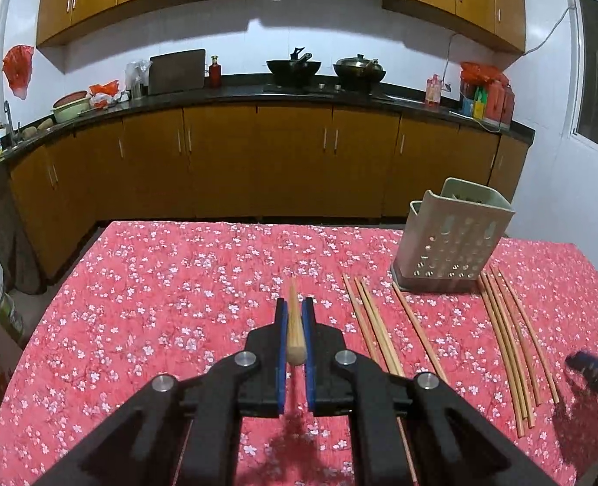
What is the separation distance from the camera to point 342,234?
0.42 meters

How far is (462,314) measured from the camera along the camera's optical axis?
0.29 metres

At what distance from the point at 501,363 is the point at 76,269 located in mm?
595

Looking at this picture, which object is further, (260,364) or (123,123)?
(123,123)

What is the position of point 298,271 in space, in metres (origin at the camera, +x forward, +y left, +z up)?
(0.347, 0.001, -0.037)

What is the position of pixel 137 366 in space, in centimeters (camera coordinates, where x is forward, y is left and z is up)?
(21.0, 16.1, -12.4)

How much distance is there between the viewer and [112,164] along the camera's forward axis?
1207 millimetres

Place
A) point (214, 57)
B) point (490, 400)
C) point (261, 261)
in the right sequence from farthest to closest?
point (214, 57), point (261, 261), point (490, 400)

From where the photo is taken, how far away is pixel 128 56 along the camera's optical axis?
1.25 meters

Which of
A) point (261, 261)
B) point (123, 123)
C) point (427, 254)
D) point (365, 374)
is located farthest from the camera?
point (123, 123)

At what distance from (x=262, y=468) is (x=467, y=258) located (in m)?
0.32

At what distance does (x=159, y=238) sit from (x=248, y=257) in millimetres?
154

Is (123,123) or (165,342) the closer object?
(165,342)

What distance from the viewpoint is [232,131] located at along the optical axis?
1.21m

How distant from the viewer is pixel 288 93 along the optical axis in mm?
1178

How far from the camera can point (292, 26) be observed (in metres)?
1.31

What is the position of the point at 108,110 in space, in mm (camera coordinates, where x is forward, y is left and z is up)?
(1115, 1105, 771)

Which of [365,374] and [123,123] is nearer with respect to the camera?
[365,374]

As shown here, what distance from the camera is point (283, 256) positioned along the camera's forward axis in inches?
14.50

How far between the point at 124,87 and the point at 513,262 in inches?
88.06

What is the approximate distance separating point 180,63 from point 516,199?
258.8cm

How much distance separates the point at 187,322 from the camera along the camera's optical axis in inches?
10.48

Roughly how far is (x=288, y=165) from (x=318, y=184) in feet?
0.65
